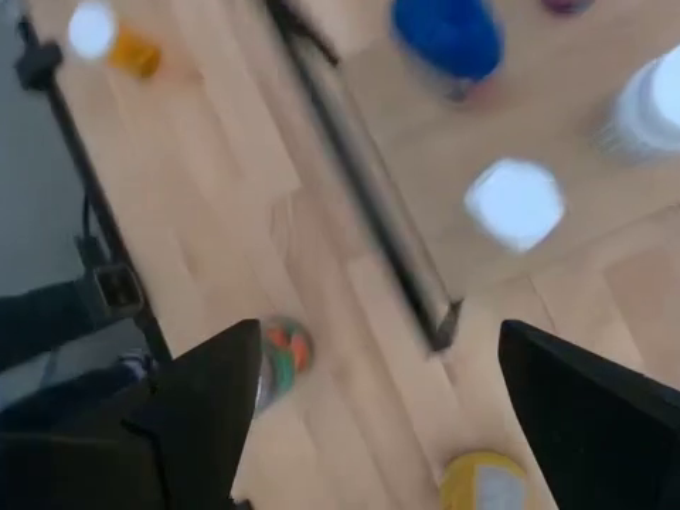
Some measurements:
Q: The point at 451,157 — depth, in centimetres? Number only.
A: 32.5
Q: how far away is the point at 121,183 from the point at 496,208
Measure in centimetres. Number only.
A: 37.6
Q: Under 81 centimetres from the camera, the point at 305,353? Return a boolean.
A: true
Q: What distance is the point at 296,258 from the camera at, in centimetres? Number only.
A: 41.1
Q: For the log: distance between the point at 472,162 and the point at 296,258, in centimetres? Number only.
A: 17.2
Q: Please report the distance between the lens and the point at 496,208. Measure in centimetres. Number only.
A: 24.0
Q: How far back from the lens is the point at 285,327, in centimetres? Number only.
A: 39.8
